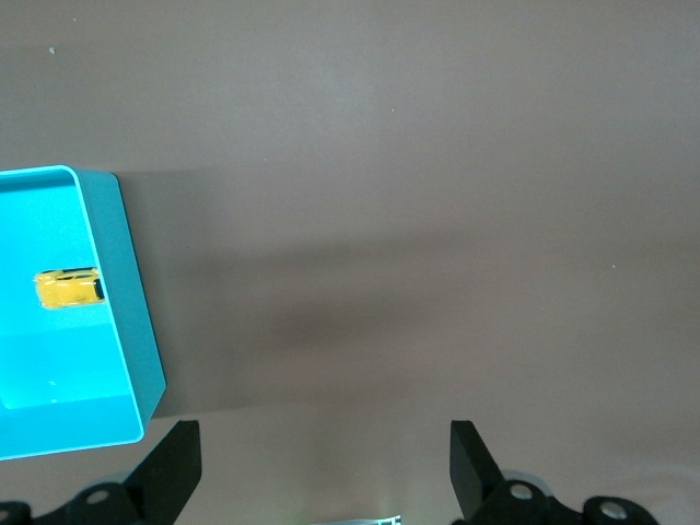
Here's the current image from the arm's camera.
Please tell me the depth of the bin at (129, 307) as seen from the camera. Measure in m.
0.503 meters
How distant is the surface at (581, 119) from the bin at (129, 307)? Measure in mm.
605 millimeters
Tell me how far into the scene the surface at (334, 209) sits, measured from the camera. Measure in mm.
545 millimeters
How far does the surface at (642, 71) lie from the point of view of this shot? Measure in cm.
52.3 centimeters
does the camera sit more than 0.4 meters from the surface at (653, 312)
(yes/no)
yes
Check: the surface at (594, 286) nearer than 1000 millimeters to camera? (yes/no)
yes
